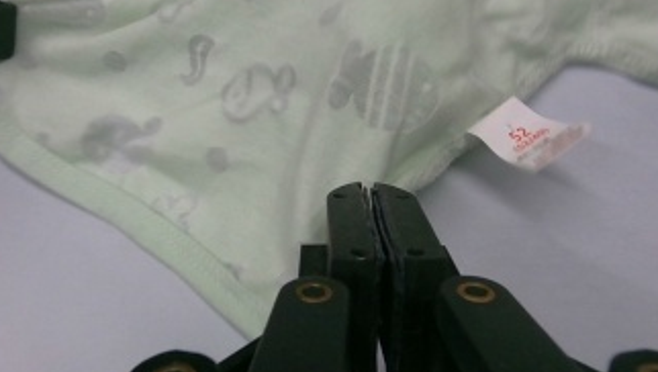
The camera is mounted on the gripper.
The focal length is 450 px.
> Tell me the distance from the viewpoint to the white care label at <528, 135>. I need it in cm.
11 centimeters
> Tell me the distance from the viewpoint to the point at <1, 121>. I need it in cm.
17 centimeters
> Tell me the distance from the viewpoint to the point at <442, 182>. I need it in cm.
13 centimeters
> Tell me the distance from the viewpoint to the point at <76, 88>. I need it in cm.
17 centimeters
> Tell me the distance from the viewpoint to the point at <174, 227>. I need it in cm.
13 centimeters
